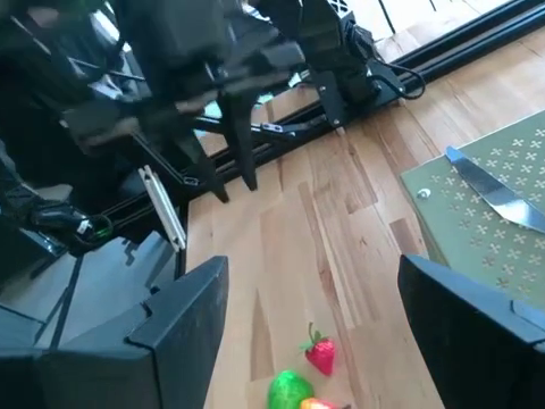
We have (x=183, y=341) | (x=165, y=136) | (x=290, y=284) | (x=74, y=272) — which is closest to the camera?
(x=183, y=341)

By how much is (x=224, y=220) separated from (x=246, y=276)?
127mm

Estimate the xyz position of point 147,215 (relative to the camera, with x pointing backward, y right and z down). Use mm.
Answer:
(-717, -241, 21)

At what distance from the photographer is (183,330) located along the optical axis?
0.070 meters

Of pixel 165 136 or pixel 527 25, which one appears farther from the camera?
pixel 527 25

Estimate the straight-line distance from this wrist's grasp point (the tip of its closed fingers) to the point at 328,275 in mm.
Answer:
359

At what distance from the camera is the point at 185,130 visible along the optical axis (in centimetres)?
27.0

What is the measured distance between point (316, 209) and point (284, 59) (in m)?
0.274

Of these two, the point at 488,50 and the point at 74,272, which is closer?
the point at 488,50

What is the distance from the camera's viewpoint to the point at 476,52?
550 mm

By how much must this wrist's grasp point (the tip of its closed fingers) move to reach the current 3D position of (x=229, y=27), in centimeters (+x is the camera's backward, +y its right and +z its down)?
(-12.3, -4.1, -13.0)

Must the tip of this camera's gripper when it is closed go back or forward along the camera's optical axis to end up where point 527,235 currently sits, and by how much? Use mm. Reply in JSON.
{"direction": "forward", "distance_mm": 115}

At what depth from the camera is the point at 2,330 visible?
1.912 m

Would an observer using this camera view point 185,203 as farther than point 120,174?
No

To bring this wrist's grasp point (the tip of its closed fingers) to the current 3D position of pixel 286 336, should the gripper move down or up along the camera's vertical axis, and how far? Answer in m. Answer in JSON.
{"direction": "down", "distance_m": 0.138}

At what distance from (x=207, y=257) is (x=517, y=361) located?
0.543m

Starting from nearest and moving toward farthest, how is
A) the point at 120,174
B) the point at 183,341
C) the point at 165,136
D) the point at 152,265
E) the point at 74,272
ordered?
the point at 183,341 < the point at 165,136 < the point at 120,174 < the point at 152,265 < the point at 74,272

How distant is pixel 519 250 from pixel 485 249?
0.062 ft

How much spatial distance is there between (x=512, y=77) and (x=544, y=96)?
0.192 ft

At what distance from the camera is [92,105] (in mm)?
252

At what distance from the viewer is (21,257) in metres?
2.533

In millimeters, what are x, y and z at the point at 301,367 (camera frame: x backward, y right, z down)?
(-402, 32, 179)

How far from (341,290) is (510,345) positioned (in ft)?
1.261

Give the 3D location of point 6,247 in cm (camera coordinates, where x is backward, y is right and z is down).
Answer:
(-245.7, -174.7, 28.0)

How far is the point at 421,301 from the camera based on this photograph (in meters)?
0.090

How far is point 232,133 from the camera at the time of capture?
29.3cm

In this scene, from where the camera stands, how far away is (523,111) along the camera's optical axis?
456mm
